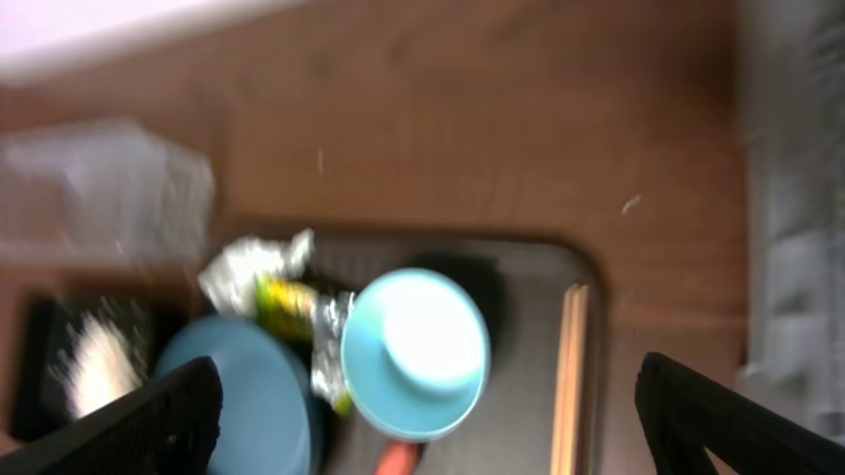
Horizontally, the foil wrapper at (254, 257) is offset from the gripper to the left.
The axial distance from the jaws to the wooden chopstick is 19.0 cm.
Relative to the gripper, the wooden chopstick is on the right.
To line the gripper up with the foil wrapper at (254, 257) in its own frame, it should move 16.8 cm left and 12.9 cm down.
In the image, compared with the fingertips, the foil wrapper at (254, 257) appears higher.
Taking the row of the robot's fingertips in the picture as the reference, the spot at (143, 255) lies above it.
